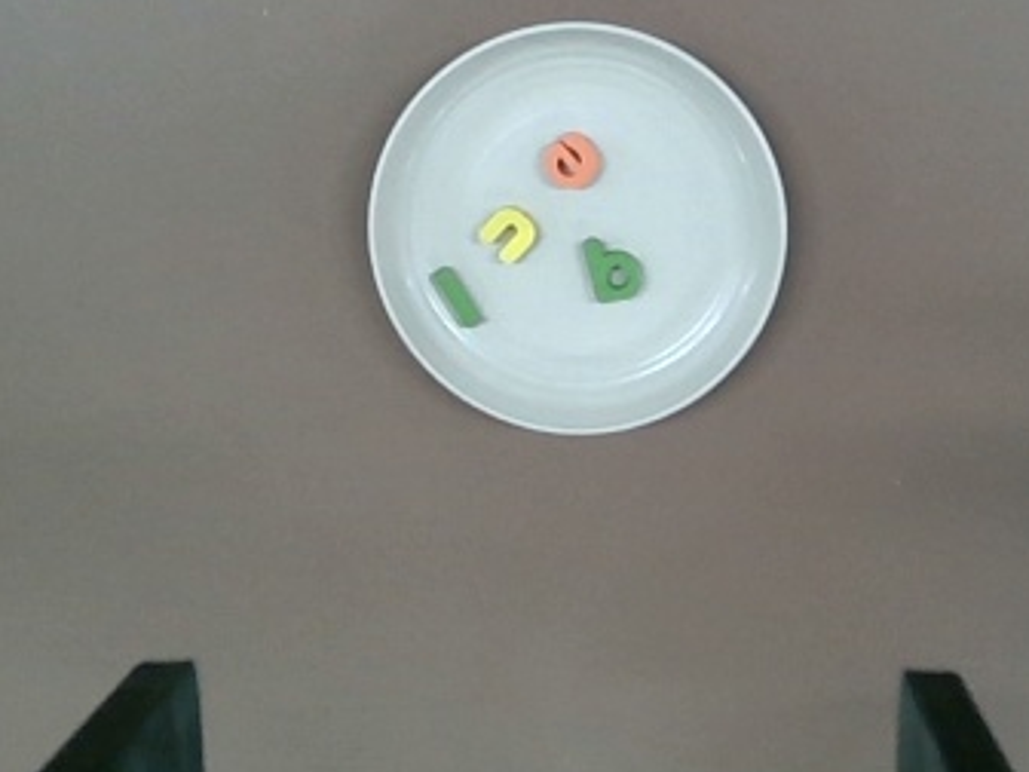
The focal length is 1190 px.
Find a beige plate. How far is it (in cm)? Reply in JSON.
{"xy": [690, 335], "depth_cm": 58.8}
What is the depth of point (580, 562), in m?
0.622
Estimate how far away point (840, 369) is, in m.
0.599
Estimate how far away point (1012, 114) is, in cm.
57.3
